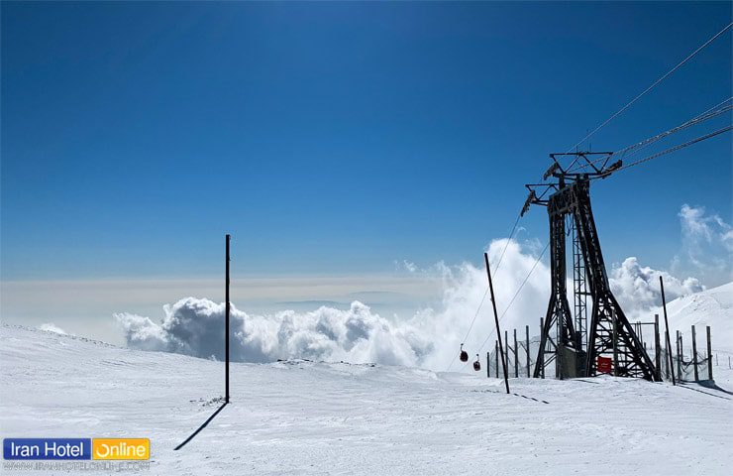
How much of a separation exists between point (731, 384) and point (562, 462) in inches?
1685

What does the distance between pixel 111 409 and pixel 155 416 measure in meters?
1.95

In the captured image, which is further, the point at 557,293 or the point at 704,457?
the point at 557,293

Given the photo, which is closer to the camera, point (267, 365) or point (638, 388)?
point (638, 388)

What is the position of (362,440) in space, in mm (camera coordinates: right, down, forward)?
(-126, 5729, 14156)

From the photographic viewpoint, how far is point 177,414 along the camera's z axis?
17.3 m

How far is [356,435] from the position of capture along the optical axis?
48.6 ft

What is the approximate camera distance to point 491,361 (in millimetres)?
50906

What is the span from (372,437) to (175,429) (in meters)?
5.91

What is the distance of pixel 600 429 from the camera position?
15.1 meters

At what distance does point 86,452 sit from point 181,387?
37.1 ft

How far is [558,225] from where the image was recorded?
4325 cm

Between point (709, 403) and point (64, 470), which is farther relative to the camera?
point (709, 403)

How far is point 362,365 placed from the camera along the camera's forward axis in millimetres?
42156

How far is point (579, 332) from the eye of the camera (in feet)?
133

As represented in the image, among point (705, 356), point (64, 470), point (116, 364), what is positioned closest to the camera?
point (64, 470)

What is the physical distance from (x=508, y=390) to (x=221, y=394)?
14013 millimetres

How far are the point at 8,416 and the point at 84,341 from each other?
19018mm

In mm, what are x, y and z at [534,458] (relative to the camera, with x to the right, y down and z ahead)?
(4025, 5284, 12000)

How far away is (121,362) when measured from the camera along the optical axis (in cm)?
2811

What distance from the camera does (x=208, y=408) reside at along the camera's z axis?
61.0 ft

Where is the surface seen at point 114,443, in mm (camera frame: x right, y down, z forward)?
(-6614, 5393, 13133)

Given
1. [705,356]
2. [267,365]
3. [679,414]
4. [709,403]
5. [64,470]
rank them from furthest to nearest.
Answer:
[705,356]
[267,365]
[709,403]
[679,414]
[64,470]
